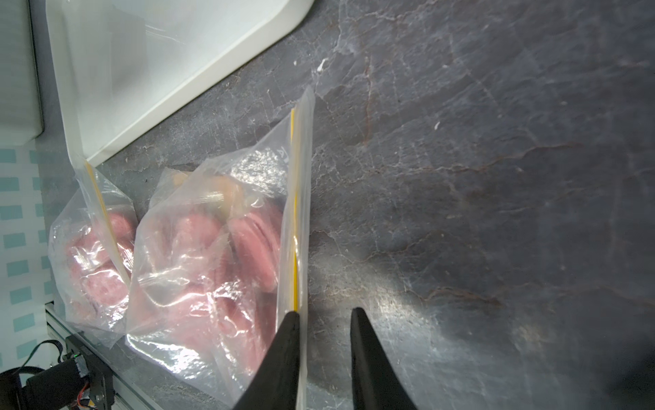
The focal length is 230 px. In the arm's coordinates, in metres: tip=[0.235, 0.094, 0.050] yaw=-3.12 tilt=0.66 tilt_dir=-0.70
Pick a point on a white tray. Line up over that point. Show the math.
White tray: at (140, 54)
Spot straight below the gripper: (361, 289)
Offset right in the image ~ -0.233 m
Offset up in the image ~ 0.177 m
Image right, in the arm's axes = (cos(yaw), sin(yaw)) = (cos(-3.12), sin(-3.12)) = (-1.000, -0.022)
Image up, in the arm's axes = (-sin(yaw), cos(yaw)) = (0.022, -1.000)
Move = offset right * image right + offset up * image up = -0.233 * (-1.000, -0.022) + 0.177 * (0.022, -1.000) = (0.237, -0.172) m
Goal = tip + move = (0.235, 0.094) + (0.237, -0.172) = (0.472, -0.078) m
Length of the move = sqrt(0.237**2 + (-0.172)**2) = 0.293 m
Already lined up (within 0.02 m)? 0.293 >= 0.02, so no
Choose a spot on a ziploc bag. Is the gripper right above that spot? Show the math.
Ziploc bag: at (219, 275)
Spot straight below the gripper: (361, 289)
Offset right in the image ~ -0.081 m
Offset up in the image ~ 0.002 m
Image right, in the arm's axes = (cos(yaw), sin(yaw)) = (cos(-3.12), sin(-3.12)) = (-1.000, -0.022)
Image up, in the arm's axes = (-sin(yaw), cos(yaw)) = (0.022, -1.000)
Move = offset right * image right + offset up * image up = -0.081 * (-1.000, -0.022) + 0.002 * (0.022, -1.000) = (0.081, 0.000) m
Goal = tip + move = (0.235, 0.094) + (0.081, 0.000) = (0.316, 0.094) m
Length of the move = sqrt(0.081**2 + 0.000**2) = 0.081 m
Lined up (within 0.02 m)? 0.081 >= 0.02, so no
